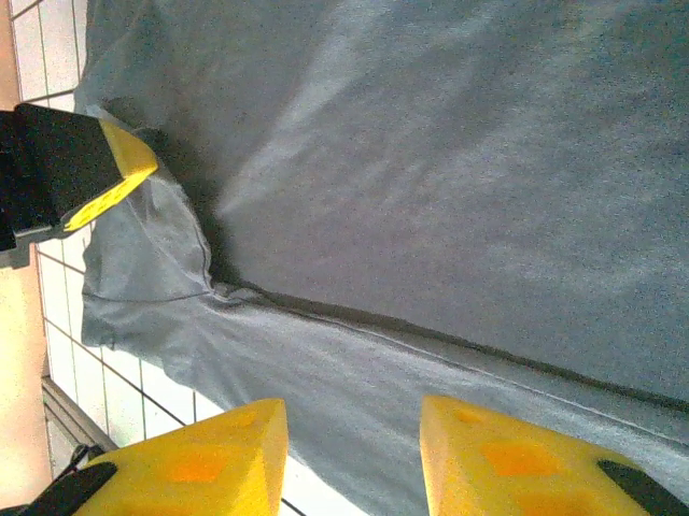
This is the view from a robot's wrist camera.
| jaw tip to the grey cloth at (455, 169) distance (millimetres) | 125 |
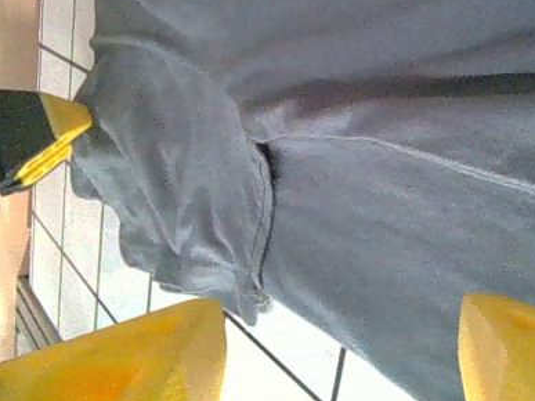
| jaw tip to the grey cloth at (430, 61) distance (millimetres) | 140 |
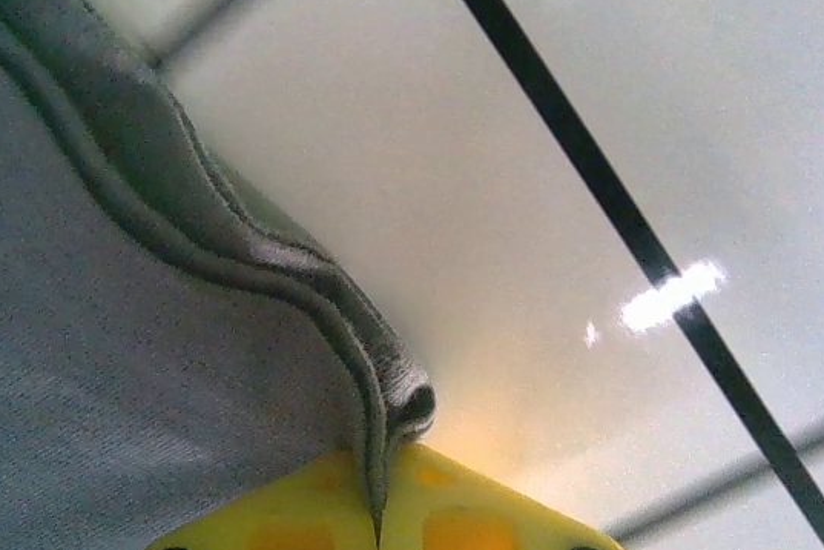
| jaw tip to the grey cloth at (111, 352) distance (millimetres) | 44 |
